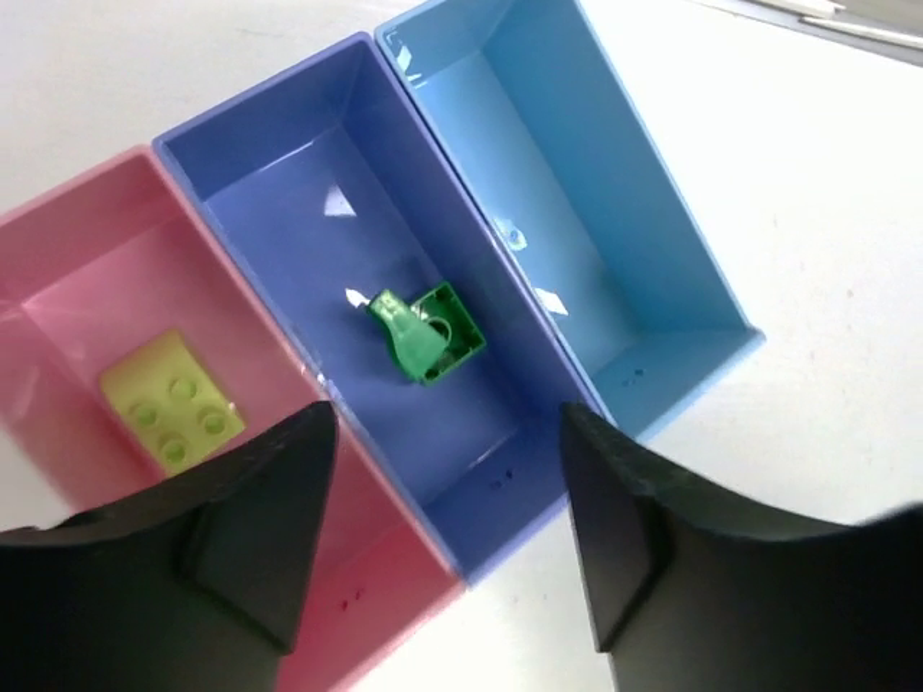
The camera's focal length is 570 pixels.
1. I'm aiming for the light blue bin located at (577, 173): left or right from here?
right
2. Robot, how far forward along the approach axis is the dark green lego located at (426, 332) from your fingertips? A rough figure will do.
2 in
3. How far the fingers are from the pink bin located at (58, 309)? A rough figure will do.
6 in
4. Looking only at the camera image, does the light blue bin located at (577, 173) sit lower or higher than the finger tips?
higher
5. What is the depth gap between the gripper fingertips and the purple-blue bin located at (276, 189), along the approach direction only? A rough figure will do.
5 in
